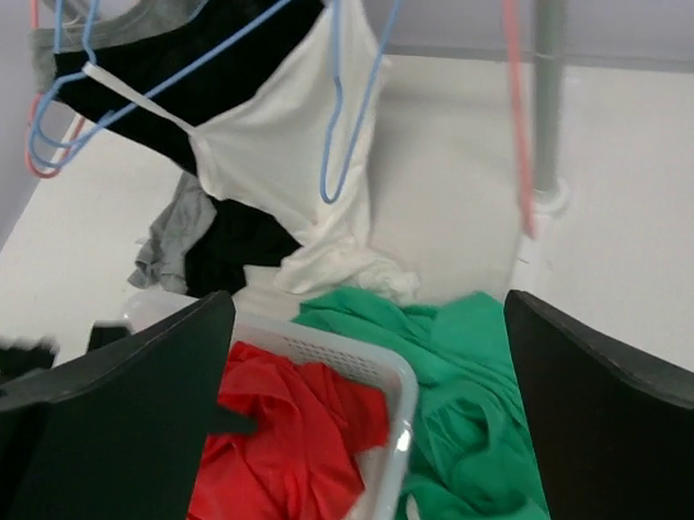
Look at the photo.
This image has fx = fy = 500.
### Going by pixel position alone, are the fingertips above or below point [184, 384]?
Above

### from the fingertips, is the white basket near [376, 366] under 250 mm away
No

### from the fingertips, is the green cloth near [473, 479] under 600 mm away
Yes

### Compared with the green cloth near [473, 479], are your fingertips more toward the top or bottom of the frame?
Top

